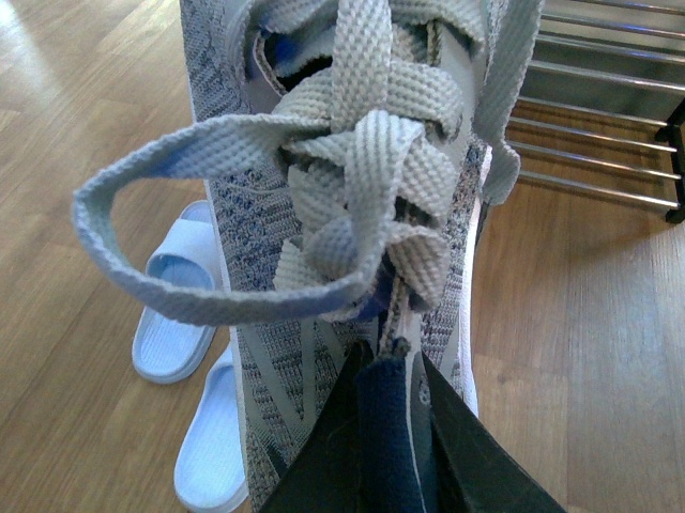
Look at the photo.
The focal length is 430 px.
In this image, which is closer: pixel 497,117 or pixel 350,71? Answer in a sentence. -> Pixel 350,71 is closest.
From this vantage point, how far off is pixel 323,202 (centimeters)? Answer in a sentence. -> Its depth is about 7.0 centimetres.
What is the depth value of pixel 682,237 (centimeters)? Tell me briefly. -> Close to 62.3 centimetres.
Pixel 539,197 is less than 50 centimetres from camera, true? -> No
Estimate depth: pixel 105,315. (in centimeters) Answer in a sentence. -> It's roughly 54.6 centimetres from the lens.
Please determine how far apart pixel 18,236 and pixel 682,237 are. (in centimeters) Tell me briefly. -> Around 97.3 centimetres, point to point.
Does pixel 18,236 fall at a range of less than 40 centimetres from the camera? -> No
